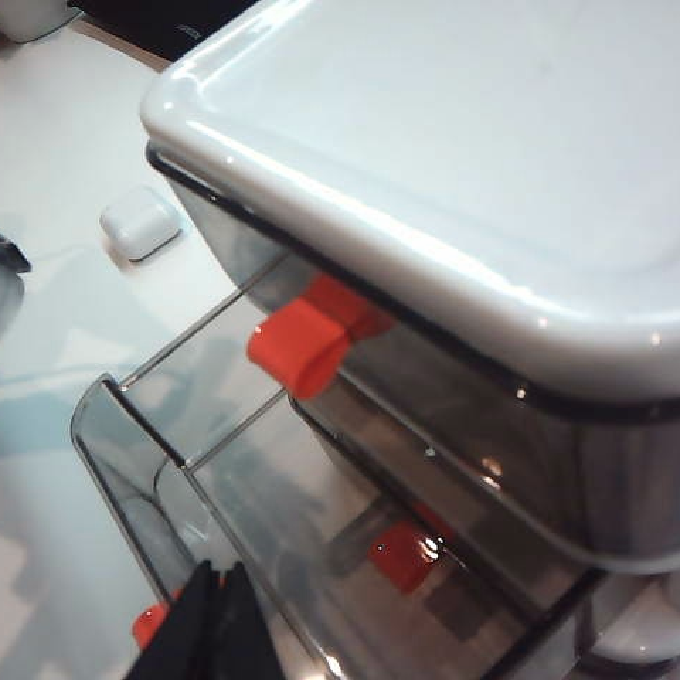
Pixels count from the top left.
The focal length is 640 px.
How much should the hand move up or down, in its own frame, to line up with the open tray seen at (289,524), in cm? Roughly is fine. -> It's 11 cm down.
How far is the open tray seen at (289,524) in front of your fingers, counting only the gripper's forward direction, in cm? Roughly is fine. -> Looks like 11 cm.
